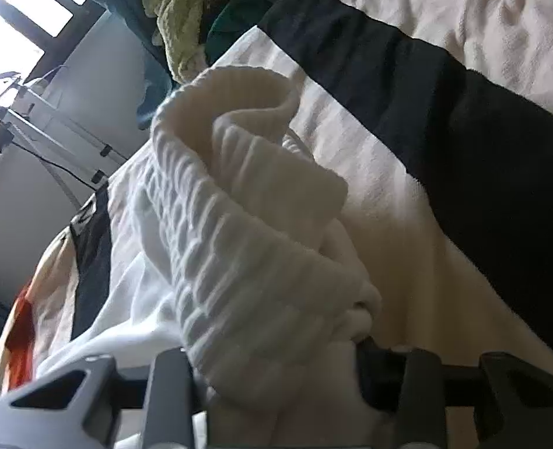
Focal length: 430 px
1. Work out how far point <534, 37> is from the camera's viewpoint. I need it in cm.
Approximately 22.8 cm.
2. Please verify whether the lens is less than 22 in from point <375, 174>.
yes
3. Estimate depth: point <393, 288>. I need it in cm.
Point <393, 288> sits about 21.2 cm away.
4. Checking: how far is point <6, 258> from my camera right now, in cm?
Roughly 174.1 cm from the viewpoint.
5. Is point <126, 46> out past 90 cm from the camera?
yes
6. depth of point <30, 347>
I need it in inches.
Depth: 22.5 in.
